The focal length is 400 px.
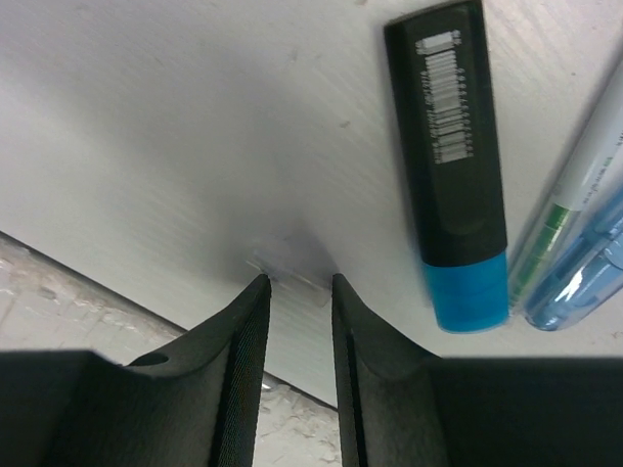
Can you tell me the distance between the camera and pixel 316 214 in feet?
0.44

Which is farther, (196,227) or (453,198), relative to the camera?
(196,227)

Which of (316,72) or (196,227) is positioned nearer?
(316,72)

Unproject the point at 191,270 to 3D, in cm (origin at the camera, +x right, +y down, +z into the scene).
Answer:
(-4.4, 1.4, 14.8)

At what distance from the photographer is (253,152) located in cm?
12.4

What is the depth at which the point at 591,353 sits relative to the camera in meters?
0.17

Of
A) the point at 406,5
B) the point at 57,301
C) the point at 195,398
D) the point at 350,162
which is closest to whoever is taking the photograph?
the point at 195,398

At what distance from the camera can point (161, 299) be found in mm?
157

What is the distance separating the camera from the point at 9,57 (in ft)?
0.36

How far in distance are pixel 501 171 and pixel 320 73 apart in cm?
6.4

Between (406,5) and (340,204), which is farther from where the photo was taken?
(340,204)

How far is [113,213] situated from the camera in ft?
0.45

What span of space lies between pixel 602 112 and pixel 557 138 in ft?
0.04

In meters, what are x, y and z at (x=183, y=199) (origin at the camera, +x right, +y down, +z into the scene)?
(-0.042, -0.011, 0.133)

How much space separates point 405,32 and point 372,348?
0.07m

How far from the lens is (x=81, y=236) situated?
14.2 cm

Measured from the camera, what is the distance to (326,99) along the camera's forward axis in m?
0.11

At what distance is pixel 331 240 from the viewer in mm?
139

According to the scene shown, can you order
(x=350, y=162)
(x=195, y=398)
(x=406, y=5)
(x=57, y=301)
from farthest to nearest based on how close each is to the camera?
(x=57, y=301) → (x=350, y=162) → (x=406, y=5) → (x=195, y=398)

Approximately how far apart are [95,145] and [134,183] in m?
0.02

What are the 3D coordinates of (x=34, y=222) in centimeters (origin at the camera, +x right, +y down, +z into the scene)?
(-9.7, -0.4, 14.0)

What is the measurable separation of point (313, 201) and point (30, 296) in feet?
0.38

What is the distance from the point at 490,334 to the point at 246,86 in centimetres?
13.3
